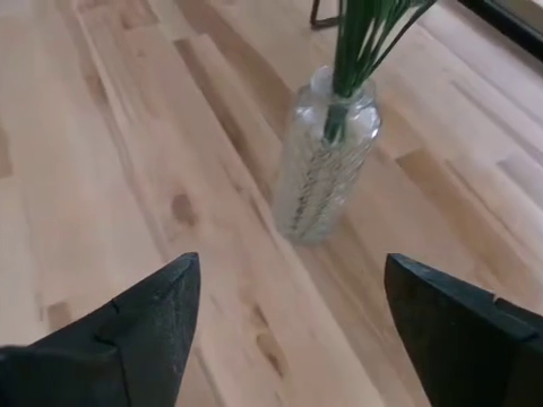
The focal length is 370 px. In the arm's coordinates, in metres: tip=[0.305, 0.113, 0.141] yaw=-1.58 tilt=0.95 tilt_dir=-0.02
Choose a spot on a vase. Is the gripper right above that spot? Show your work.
Vase: at (333, 128)
Going straight down, the gripper lands at: (275, 364)
Gap right in the picture: about 0.028 m
Gap up in the picture: about 0.101 m
Picture right, in the arm's axes = (cos(yaw), sin(yaw)) = (cos(-1.58), sin(-1.58)) = (-0.009, -1.000)
Picture up, in the arm's axes = (-sin(yaw), cos(yaw)) = (1.000, -0.009)
Move = gap right * picture right + gap up * picture up = 0.028 * (-0.009, -1.000) + 0.101 * (1.000, -0.009) = (0.101, -0.029) m
Goal = tip + move = (0.305, 0.113) + (0.101, -0.029) = (0.406, 0.084) m
Length of the move = sqrt(0.101^2 + (-0.029)^2) = 0.105 m
Lined up (within 0.02 m)? 0.105 >= 0.02, so no
